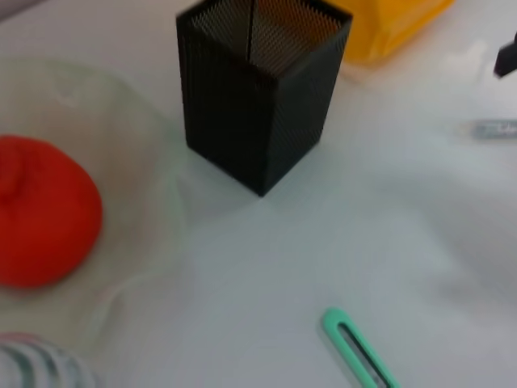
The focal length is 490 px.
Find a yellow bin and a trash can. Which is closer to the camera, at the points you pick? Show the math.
Yellow bin: pixel (384, 23), depth ≈ 35.0 cm
Trash can: pixel (245, 120), depth ≈ 28.7 cm
Comparison: 28.7 < 35.0
Closer to the camera: trash can
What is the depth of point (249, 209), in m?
0.328
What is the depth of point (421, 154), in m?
0.365
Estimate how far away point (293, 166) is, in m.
0.350
